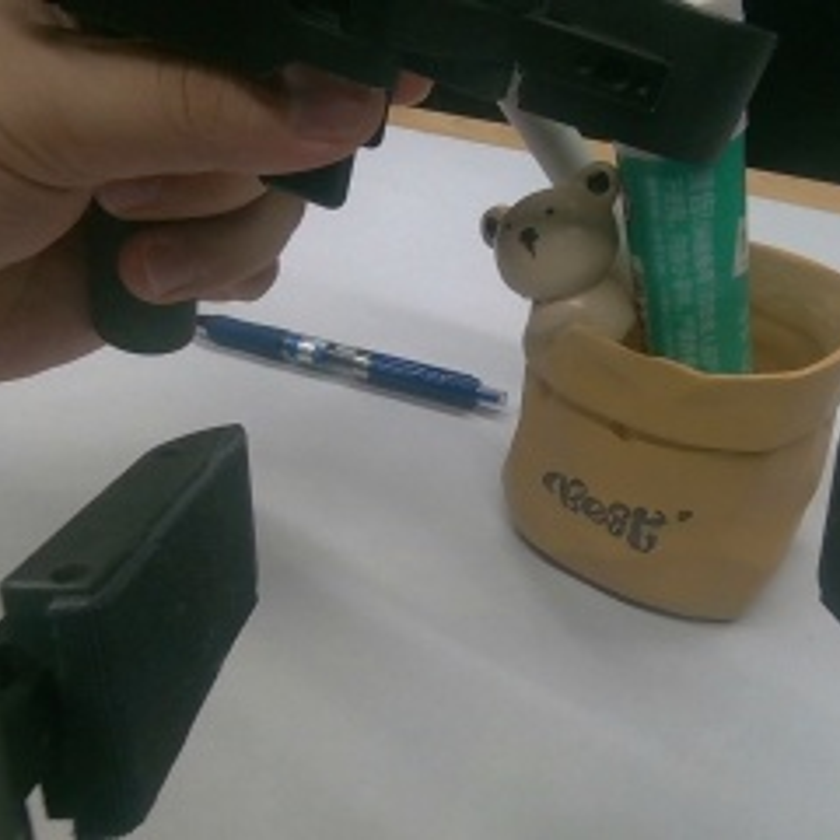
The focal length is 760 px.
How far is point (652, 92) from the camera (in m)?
0.128
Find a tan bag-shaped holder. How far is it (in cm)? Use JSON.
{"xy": [670, 456], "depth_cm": 16.7}
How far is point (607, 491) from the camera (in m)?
0.181
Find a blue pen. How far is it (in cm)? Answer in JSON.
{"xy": [397, 376], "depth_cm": 28.4}
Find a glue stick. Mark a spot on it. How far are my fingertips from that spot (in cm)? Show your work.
Where the fingertips would meet: at (516, 464), depth ≈ 11.2 cm
Glue stick: at (684, 197), depth ≈ 14.9 cm
Forward = object depth − fingertip depth = 14.9 − 11.2 = 3.7 cm
Right of the fingertips ≈ 3.6 cm
Down from the fingertips ≈ -5.0 cm
Distance = √(forward² + right² + down²) = √(3.7² + 3.6² + (-5.0)²) = 7.2 cm
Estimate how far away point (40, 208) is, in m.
0.137
